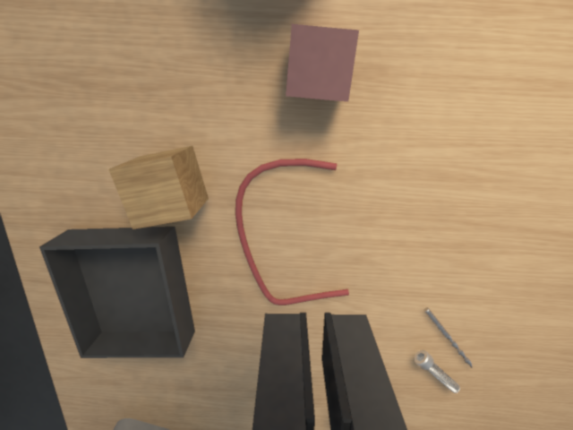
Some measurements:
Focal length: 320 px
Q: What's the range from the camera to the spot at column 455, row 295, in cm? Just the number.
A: 22.9
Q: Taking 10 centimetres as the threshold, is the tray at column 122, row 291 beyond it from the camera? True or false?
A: True
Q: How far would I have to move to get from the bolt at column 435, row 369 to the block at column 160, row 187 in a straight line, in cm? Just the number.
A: 23.6
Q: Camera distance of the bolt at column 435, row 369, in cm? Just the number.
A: 24.3
